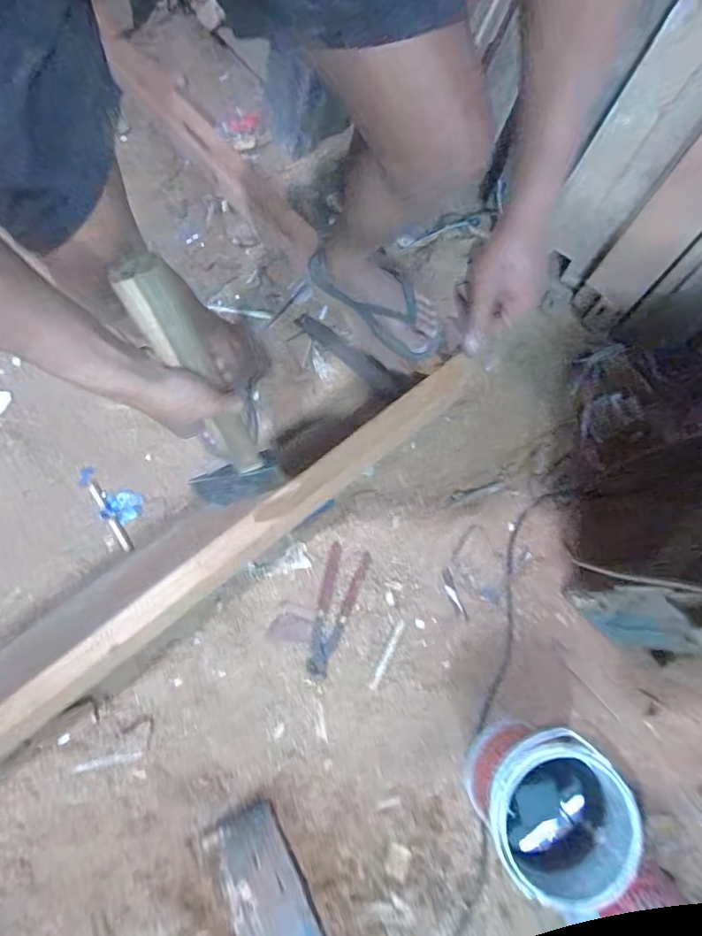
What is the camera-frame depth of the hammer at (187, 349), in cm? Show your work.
Edge pixels: (125, 261), (248, 499)
Physical size across the view ≈ 28.9 cm
Size in the image = √((248 − 125)² + (499 − 261)²) = 268 px
Focal length ≈ 520 px
Depth = focal length × physical size / size in the image = 520 × 28.9 / 268 = 56.1 cm
